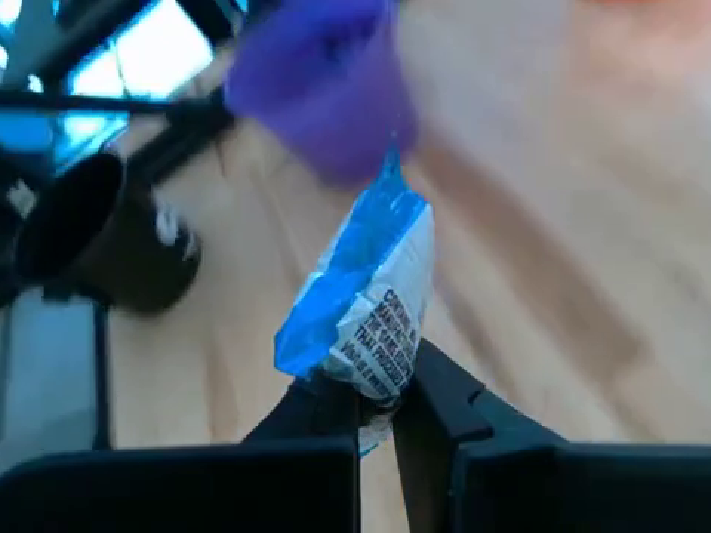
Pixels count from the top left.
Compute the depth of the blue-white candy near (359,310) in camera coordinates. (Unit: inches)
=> ~2.5 in.
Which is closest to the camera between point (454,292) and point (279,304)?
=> Point (454,292).
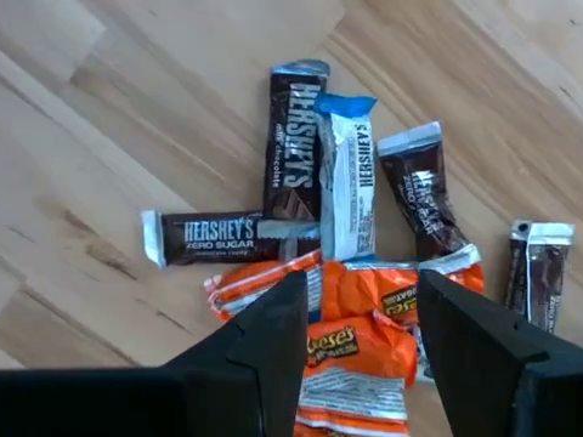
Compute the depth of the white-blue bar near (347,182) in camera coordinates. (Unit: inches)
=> ~7.3 in.
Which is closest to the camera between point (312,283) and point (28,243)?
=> Point (312,283).
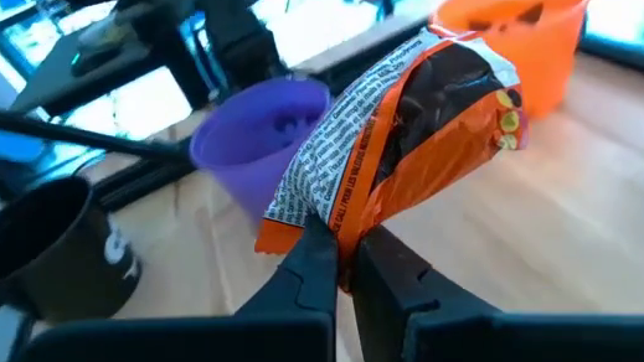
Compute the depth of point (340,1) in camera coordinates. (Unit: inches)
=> ~118.1 in.
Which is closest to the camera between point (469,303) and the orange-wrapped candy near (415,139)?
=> Point (469,303).
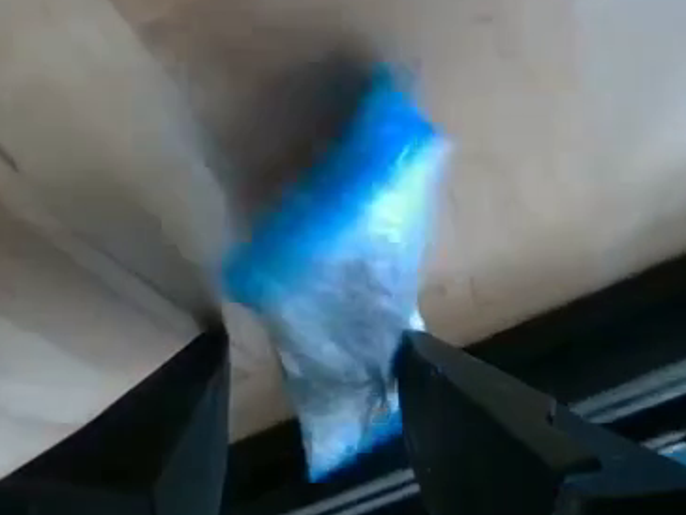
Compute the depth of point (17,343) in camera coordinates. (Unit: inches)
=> ~3.7 in.
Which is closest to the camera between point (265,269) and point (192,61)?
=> Point (192,61).
